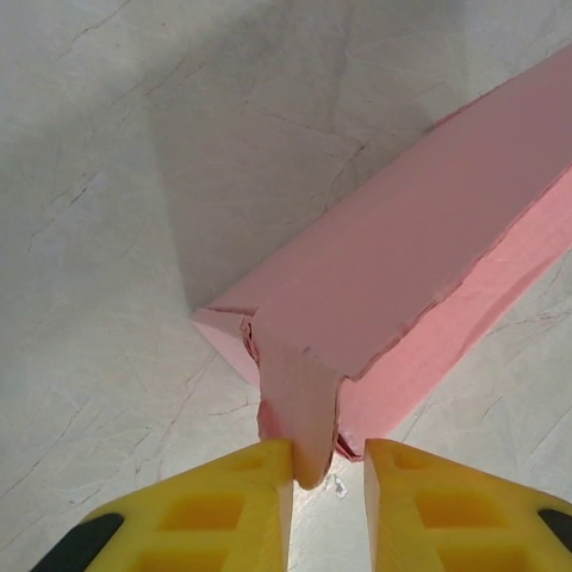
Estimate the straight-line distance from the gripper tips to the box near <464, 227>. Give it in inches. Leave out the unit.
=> 2.1
